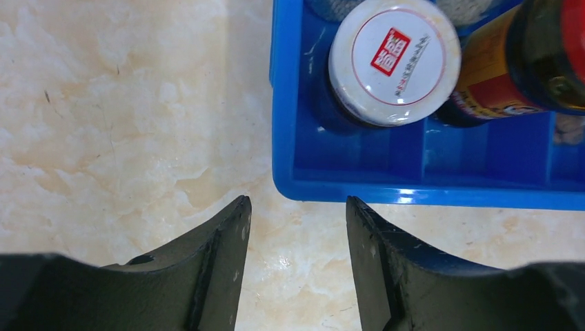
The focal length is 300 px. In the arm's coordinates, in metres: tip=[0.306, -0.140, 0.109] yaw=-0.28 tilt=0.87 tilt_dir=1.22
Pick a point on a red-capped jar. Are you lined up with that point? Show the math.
Red-capped jar: pixel (523, 63)
Spot straight below the gripper: (296, 202)
Error right in the image ≈ 0.102 m
Error up in the image ≈ 0.067 m
Image right, in the arm's axes = (cos(yaw), sin(yaw)) = (cos(-0.28), sin(-0.28)) = (0.961, -0.276)
Image up, in the arm's axes = (-sin(yaw), cos(yaw)) = (0.276, 0.961)
Move = error right × image right + error up × image up = 0.102 × (0.961, -0.276) + 0.067 × (0.276, 0.961) = (0.117, 0.036) m
Target = tip + move = (0.306, -0.140) + (0.117, 0.036) = (0.423, -0.104) m
Distance to move = √(0.117² + 0.036²) = 0.122 m
Lined up (within 0.02 m)? 0.122 ≥ 0.02, so no
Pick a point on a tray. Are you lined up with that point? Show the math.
Tray: pixel (494, 165)
Spot straight below the gripper: (296, 202)
Error right in the image ≈ 0.162 m
Error up in the image ≈ 0.020 m
Image right, in the arm's axes = (cos(yaw), sin(yaw)) = (cos(-0.28), sin(-0.28)) = (0.961, -0.276)
Image up, in the arm's axes = (-sin(yaw), cos(yaw)) = (0.276, 0.961)
Move = error right × image right + error up × image up = 0.162 × (0.961, -0.276) + 0.020 × (0.276, 0.961) = (0.161, -0.025) m
Target = tip + move = (0.306, -0.140) + (0.161, -0.025) = (0.467, -0.165) m
Distance to move = √(0.161² + (-0.025)²) = 0.163 m
Lined up (within 0.02 m)? 0.163 ≥ 0.02, so no
